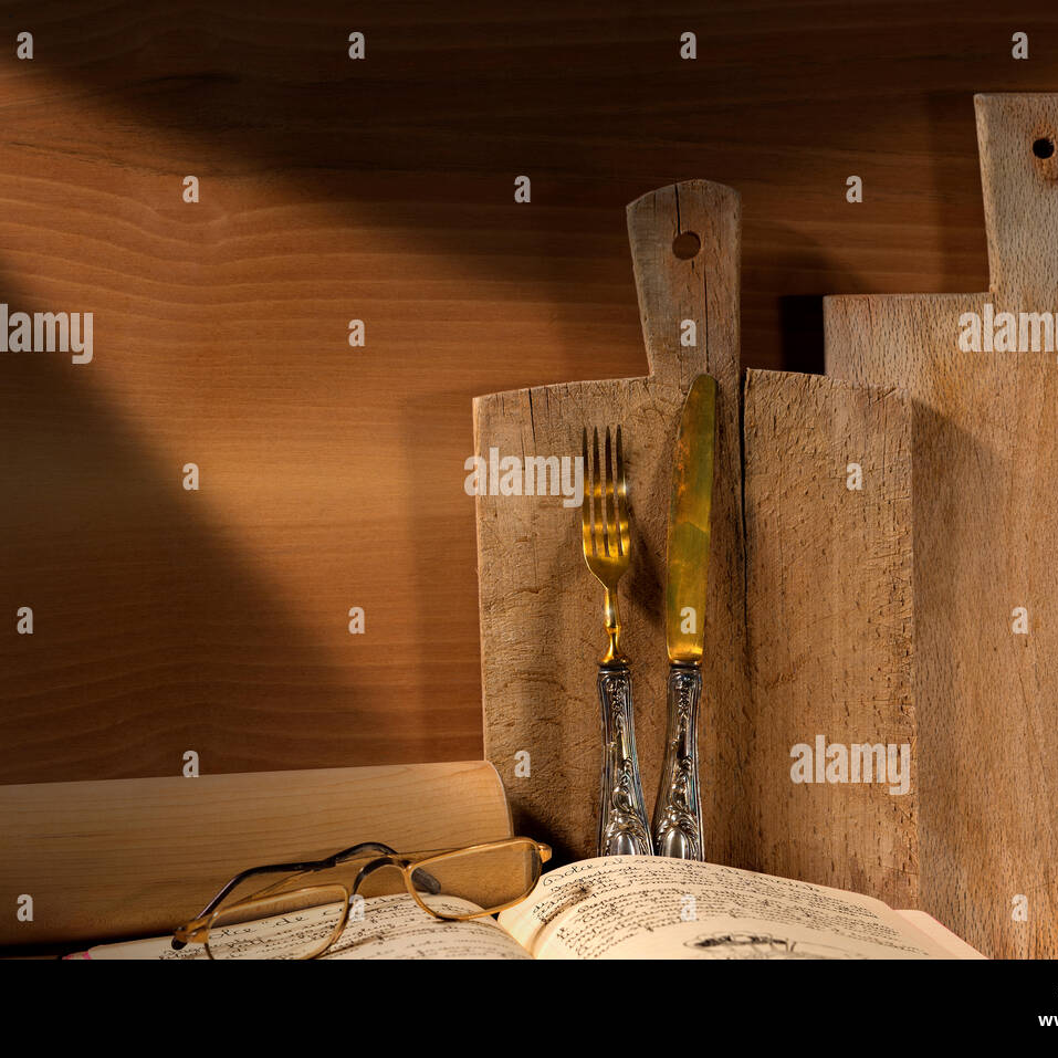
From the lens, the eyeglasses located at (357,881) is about 50cm away.
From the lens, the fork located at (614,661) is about 57cm away.
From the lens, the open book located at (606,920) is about 48cm away.
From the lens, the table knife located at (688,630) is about 58cm away.
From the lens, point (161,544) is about 62cm away.
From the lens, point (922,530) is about 62cm away.
